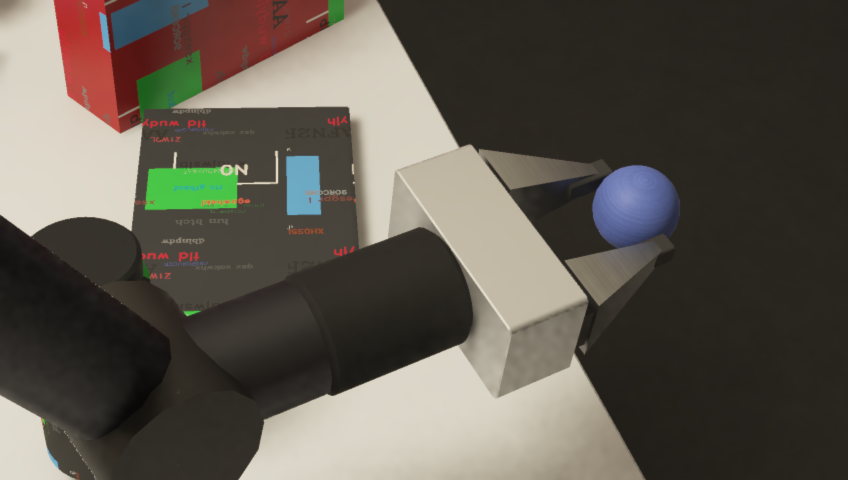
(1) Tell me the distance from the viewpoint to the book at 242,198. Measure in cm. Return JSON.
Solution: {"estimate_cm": 91.0}
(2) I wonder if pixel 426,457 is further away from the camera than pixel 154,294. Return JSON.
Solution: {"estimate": true}
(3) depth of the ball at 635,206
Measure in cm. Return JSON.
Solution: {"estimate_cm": 65.2}
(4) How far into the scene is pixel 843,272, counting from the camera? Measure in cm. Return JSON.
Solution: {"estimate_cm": 219.0}
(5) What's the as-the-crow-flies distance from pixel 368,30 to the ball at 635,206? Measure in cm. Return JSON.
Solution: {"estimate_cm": 47.3}
